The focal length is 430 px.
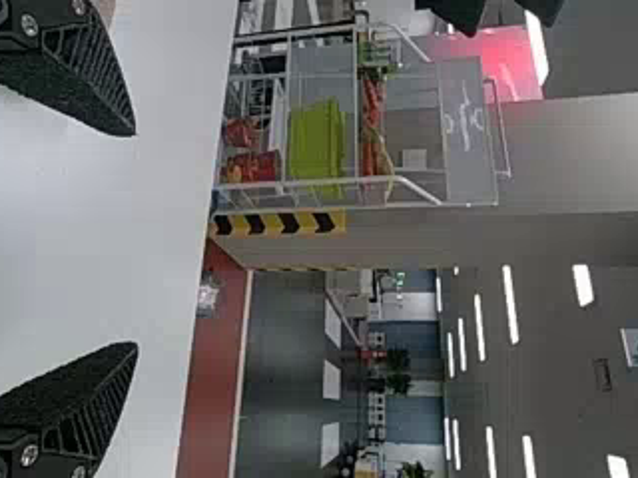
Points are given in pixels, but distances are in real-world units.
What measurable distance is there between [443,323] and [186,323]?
41.995ft

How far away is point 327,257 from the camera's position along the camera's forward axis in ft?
9.281

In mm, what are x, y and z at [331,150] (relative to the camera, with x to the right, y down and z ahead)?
(47, -335, 1637)

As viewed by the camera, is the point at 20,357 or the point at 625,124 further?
the point at 625,124

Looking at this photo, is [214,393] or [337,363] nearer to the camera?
[214,393]

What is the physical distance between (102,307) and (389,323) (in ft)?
42.944

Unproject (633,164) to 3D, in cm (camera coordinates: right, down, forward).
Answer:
(150.1, -35.8, 210.0)

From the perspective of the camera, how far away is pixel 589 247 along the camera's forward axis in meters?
2.467

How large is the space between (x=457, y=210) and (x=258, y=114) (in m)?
1.289

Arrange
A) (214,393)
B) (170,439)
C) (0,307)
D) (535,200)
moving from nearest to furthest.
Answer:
(0,307) < (170,439) < (535,200) < (214,393)

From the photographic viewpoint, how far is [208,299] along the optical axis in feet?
7.091

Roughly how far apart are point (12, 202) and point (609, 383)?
165.93 inches

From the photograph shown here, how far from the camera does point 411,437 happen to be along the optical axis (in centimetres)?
1370.3

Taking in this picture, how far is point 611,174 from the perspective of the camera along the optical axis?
210.1 cm

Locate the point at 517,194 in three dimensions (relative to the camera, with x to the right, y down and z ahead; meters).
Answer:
(0.970, -0.220, 2.144)

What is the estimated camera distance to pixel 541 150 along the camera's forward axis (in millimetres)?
2192

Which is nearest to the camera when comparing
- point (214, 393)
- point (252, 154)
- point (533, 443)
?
point (252, 154)

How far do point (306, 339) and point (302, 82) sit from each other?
3866mm

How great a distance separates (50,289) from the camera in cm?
29.4

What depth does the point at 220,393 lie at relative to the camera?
9.303ft

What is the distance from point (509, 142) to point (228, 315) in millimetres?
2049

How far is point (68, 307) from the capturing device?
12.21 inches
